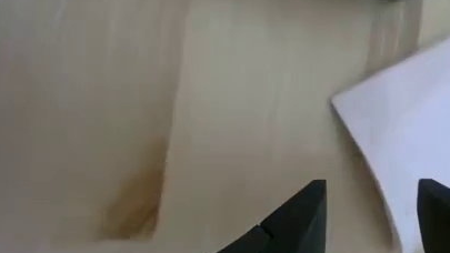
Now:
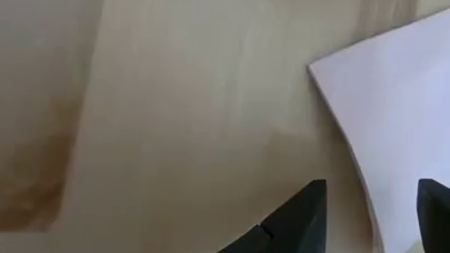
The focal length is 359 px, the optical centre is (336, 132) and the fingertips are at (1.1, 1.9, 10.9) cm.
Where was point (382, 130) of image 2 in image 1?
[393, 146]
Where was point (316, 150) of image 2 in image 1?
[339, 166]
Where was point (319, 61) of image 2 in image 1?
[340, 94]
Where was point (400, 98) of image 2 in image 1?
[406, 118]
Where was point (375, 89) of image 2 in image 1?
[385, 113]
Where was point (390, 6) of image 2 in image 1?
[394, 43]
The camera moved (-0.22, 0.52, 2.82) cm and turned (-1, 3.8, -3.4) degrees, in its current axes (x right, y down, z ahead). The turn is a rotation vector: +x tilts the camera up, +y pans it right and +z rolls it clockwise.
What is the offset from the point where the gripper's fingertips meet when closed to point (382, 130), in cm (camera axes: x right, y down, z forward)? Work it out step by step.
Same point in image 1: (393, 146)
Lens distortion: small
Without the rotation = (393, 146) rotated by (1, -3.8, 3.4) degrees = (368, 142)
Parallax in x = 368 − 382 = -14 px
Pixels from centre = 368 − 336 = 32 px
Depth = (focal length × move right − pixels from centre × move ahead) / parallax = (359 × (-0.22) − 32 × 2.82) / (-14) = (-78.98 − 90.24) / (-14) = -169.22 / (-14) = 12.1 cm
Right of the camera = (x − centre x) × depth / focal length = (382 − 336) × 12.1 / 359 = 1.6 cm
Down from the camera = (y − centre y) × depth / focal length = (130 − 132) × 12.1 / 359 = -0.1 cm
Offset = (right, down, depth) − fingertips = (1.6, -0.1, 12.1) − (1.1, 1.9, 10.9) = (0.5, -2.0, 1.2) cm
Would the fingertips close on that exact spot? no
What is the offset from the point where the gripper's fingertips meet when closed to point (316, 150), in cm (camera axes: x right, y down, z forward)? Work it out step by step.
Same point in image 1: (339, 166)
Lens distortion: small
Without the rotation = (339, 166) rotated by (1, -3.8, 3.4) degrees = (313, 159)
Parallax in y = 159 − 150 = 9 px, too small to triangulate
Estimated depth ≈ 11.8 cm
Right of the camera = (x − centre x) × depth / focal length = (316 − 336) × 11.8 / 359 = -0.7 cm
Down from the camera = (y − centre y) × depth / focal length = (150 − 132) × 11.8 / 359 = 0.6 cm
Offset = (right, down, depth) − fingertips = (-0.7, 0.6, 11.8) − (1.1, 1.9, 10.9) = (-1.8, -1.3, 0.9) cm
Would the fingertips close on that exact spot? maybe
